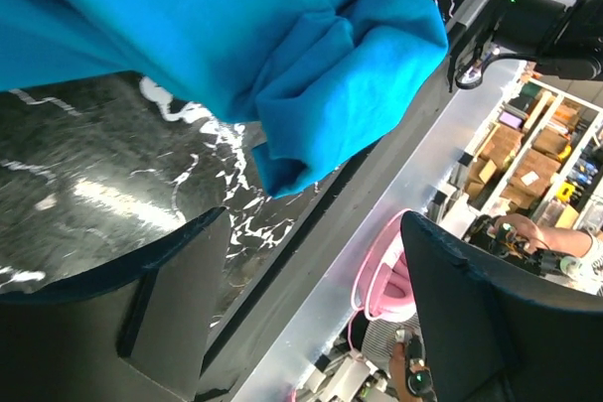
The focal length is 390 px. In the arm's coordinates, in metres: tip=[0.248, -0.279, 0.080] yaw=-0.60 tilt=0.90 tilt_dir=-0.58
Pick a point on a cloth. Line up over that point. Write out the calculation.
Cloth: at (301, 30)
Going straight down, the gripper lands at: (198, 138)
Offset right in the image ≈ 0.047 m
Offset up in the image ≈ 0.042 m
Image right, in the arm's axes = (cos(yaw), sin(yaw)) = (cos(-0.60), sin(-0.60)) = (0.825, -0.565)
Image up, in the arm's axes = (-sin(yaw), cos(yaw)) = (0.565, 0.825)
Move = offset right · image right + offset up · image up = 0.047 · (0.825, -0.565) + 0.042 · (0.565, 0.825) = (0.063, 0.008) m
New position = tip + move = (0.248, -0.279) + (0.063, 0.008) = (0.311, -0.271) m
Length of the move = √(0.063² + 0.008²) = 0.064 m
Already lined up (within 0.02 m)? 0.064 ≥ 0.02, so no
